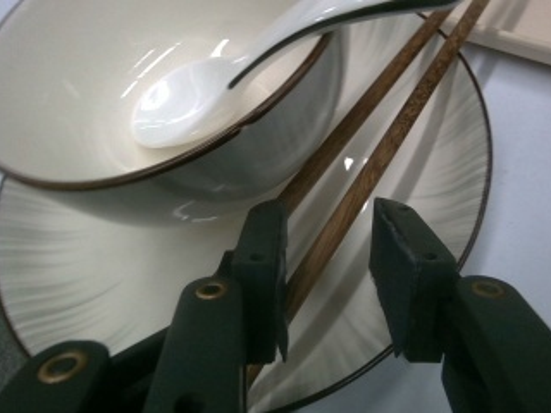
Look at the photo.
The distance from the white spoon located at 195,97 to point 145,310 is 3.3 inches.
From the viewpoint of this photo, the white spoon located at 195,97 is 5.9 inches away.
Of point 145,310 and point 426,336, the one sitting further away is point 145,310.
The depth of point 86,172 is 5.2 inches.
Point 107,55 appears at a camera distance of 5.8 inches.
Point 152,121 is farther from the camera than point 496,217 by 0.8 inches.
